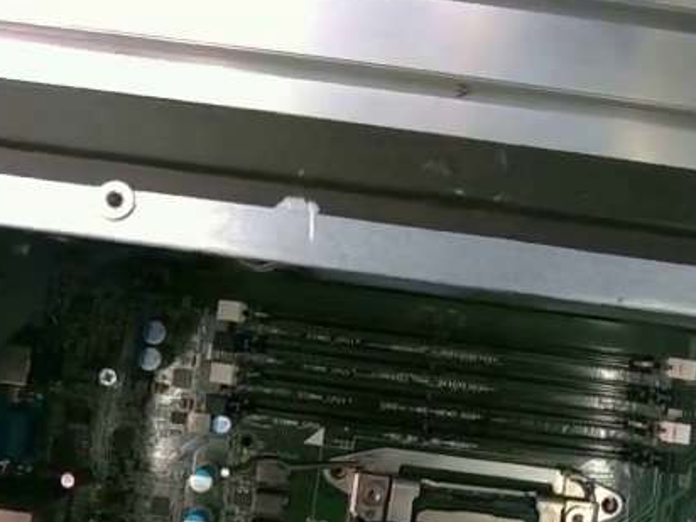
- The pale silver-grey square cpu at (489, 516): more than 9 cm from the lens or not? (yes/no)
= yes
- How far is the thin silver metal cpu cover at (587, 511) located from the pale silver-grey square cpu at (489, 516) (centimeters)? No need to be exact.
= 3
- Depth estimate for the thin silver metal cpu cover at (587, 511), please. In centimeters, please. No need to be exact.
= 22
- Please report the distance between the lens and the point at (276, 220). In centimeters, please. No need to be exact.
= 8
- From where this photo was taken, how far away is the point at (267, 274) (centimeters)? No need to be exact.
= 23
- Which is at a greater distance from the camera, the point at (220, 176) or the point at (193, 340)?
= point at (193, 340)
